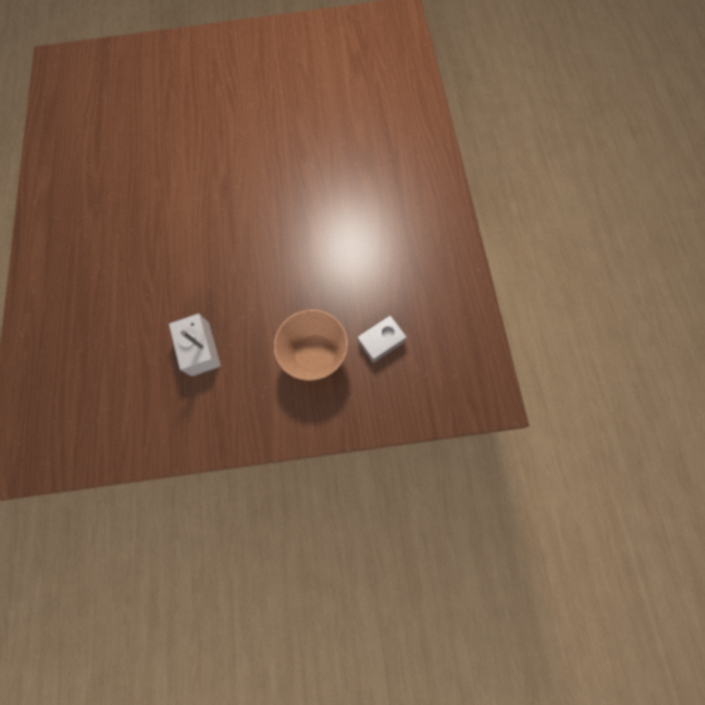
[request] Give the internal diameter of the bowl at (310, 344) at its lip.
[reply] 4.3 inches
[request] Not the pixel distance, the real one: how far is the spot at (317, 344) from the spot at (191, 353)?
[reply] 7.9 inches
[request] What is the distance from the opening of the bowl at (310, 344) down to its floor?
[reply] 2.1 inches
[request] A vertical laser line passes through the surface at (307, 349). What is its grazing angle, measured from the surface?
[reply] 90°
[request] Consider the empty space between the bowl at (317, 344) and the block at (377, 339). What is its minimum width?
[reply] 1.2 inches
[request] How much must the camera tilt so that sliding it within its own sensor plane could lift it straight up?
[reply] 73°
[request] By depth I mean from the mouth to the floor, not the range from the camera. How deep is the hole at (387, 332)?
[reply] 0.4 inches
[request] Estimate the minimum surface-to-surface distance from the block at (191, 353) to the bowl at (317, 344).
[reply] 4.1 inches
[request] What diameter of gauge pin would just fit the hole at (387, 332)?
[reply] 0.9 inches
